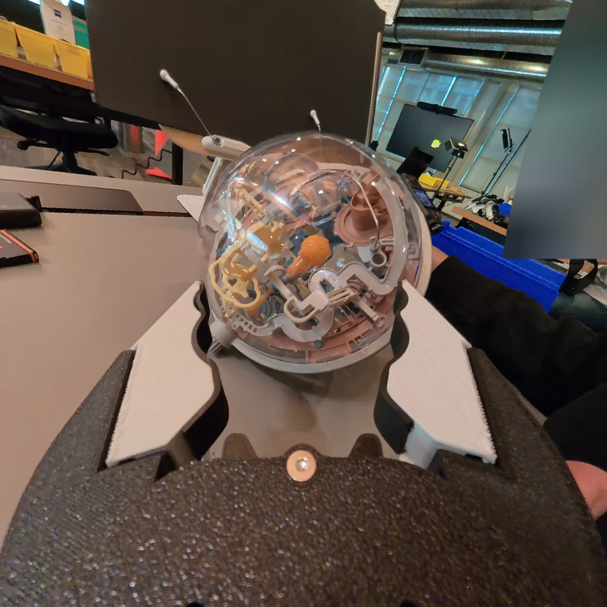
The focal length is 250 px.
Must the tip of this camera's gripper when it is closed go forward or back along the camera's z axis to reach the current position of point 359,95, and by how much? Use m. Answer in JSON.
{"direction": "forward", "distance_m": 0.341}

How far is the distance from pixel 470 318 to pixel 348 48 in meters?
0.514

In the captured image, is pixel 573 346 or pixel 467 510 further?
pixel 573 346

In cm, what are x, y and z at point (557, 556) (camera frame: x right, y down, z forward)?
(4.4, 4.4, 4.4)

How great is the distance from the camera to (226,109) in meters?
0.376

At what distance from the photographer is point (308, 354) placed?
0.160 metres

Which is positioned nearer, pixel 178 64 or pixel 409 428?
pixel 409 428

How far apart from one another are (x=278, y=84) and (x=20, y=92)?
145.5 centimetres

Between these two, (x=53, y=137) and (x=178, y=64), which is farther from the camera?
(x=53, y=137)

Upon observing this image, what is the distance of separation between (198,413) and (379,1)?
2816 mm

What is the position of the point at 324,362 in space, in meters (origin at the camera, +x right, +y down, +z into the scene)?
(0.013, 0.037, 0.158)

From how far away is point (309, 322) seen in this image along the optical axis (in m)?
0.154

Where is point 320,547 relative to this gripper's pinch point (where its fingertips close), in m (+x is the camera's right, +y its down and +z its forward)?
(0.003, 0.054, -0.111)

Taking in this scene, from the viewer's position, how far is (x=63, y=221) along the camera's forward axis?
34.1cm

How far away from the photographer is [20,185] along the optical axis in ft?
1.244

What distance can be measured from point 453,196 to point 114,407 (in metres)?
5.226

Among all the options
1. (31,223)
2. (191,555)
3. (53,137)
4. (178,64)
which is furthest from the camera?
(53,137)

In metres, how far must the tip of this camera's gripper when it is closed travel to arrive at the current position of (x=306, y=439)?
0.135

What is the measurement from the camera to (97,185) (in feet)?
1.505

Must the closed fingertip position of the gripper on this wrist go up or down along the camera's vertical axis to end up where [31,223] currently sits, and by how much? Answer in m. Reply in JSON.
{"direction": "up", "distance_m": 0.083}

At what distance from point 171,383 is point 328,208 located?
0.119 meters

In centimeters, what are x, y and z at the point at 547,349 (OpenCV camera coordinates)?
(32.5, 6.2, 33.9)

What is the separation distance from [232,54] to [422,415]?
0.503 meters

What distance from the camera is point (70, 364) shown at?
19.7 centimetres

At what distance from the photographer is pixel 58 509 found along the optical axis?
0.049 metres

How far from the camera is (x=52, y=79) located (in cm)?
112.4

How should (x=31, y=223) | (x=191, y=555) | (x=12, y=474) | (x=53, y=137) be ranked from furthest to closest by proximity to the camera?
(x=53, y=137) > (x=31, y=223) > (x=12, y=474) > (x=191, y=555)
